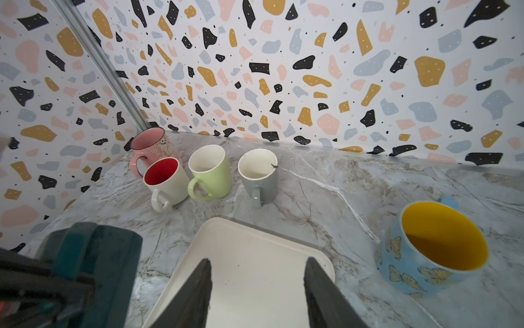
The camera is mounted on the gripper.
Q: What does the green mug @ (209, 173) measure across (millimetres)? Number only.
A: 86
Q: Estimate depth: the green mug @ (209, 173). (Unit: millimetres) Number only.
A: 381
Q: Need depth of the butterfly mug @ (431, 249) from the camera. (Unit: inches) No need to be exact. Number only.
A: 11
